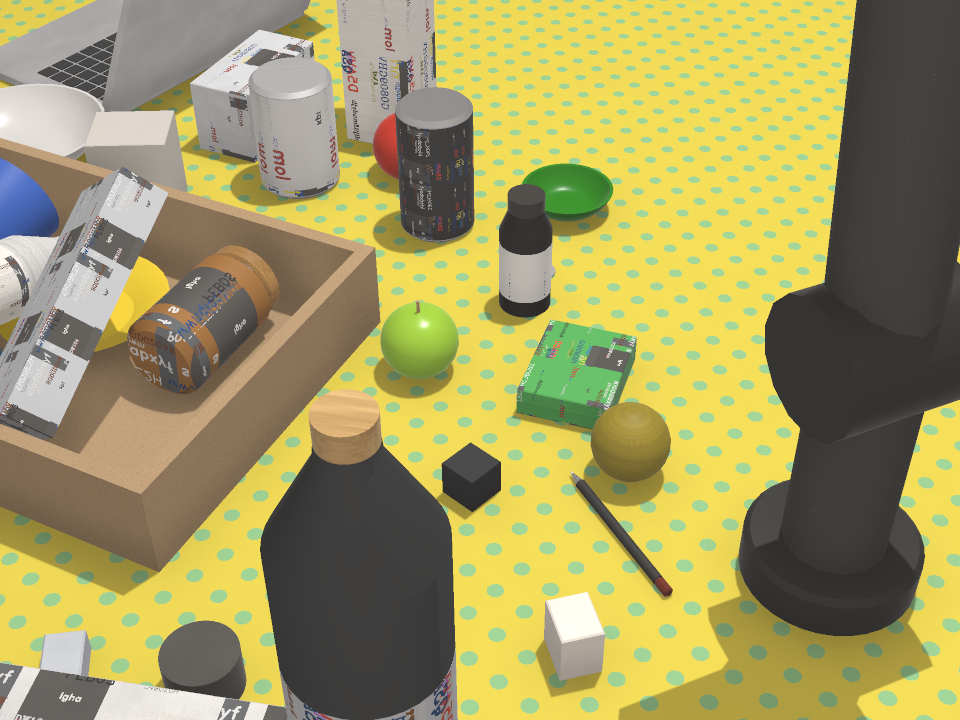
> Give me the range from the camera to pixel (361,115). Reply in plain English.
In camera coordinates, pixel (361,115) has a depth of 1317 mm.
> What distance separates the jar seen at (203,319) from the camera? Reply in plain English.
Relative to the camera, the jar seen at (203,319) sits at a depth of 1022 mm.
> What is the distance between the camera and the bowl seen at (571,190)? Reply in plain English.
The distance from the camera to the bowl seen at (571,190) is 1259 mm.
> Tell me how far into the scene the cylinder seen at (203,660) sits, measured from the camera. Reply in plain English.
The depth at the cylinder seen at (203,660) is 821 mm.
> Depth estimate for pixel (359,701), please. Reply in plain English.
The depth of pixel (359,701) is 632 mm.
